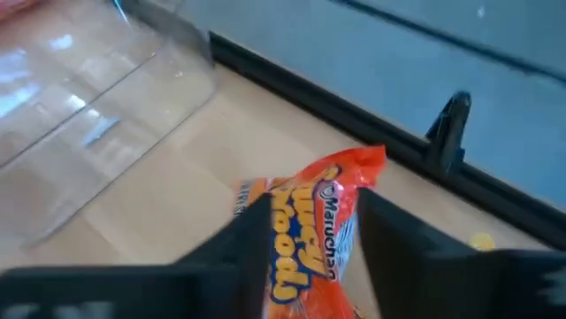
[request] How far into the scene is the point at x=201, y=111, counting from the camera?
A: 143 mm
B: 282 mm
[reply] B
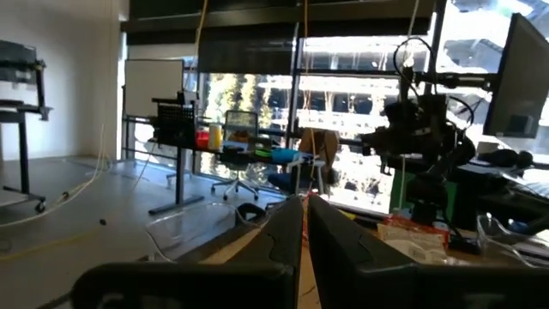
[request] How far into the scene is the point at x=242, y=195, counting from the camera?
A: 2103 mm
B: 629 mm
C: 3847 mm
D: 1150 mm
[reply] C
